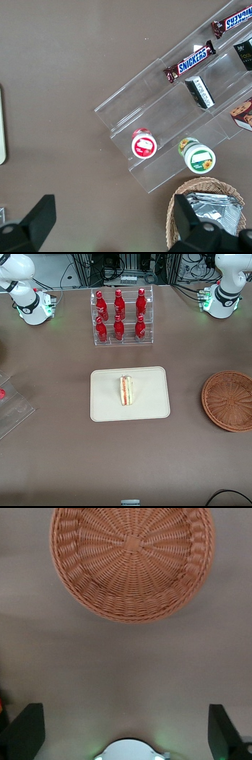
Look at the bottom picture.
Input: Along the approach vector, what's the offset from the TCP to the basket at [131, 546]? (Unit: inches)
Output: About 15.8 inches
